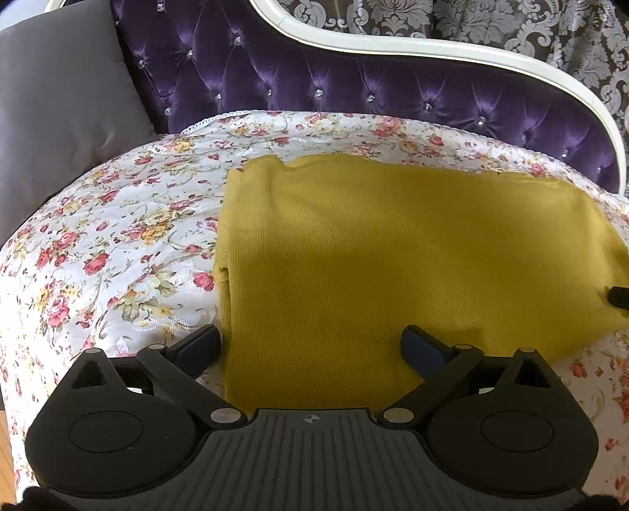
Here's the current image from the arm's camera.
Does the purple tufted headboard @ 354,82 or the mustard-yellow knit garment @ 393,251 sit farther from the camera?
The farther one is the purple tufted headboard.
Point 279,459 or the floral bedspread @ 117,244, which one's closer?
Point 279,459, by the look of it.
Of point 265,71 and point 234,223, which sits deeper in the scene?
Point 265,71, by depth.
